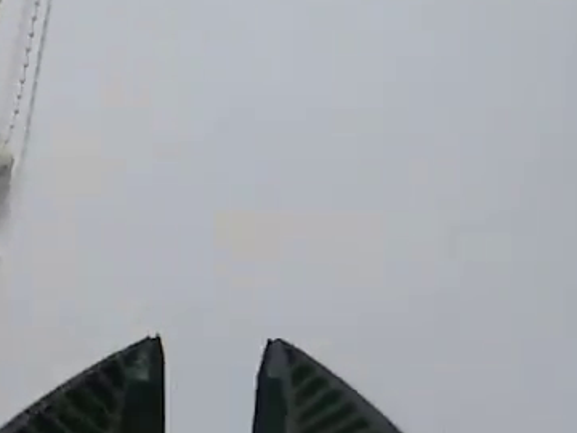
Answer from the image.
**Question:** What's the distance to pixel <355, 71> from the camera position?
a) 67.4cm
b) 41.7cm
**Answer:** b

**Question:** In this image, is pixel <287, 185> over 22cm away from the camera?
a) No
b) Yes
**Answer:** b

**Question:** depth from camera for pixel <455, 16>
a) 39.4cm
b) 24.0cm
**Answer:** a

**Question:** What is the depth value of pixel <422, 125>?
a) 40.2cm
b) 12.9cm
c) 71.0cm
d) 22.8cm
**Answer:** a

